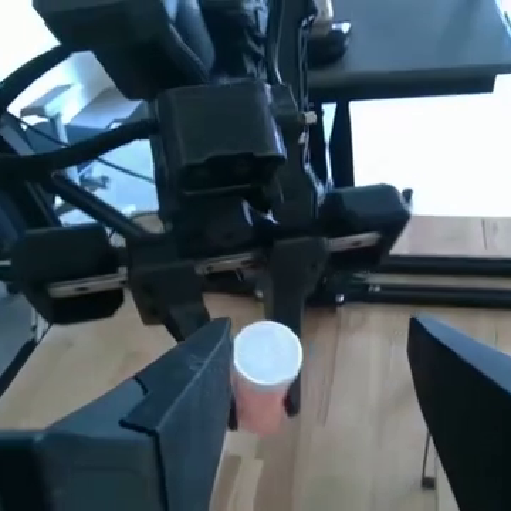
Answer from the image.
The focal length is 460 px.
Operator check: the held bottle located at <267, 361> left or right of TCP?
left
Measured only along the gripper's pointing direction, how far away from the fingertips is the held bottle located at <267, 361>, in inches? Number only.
2.0
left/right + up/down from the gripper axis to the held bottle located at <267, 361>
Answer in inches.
left 0.7, down 1.6
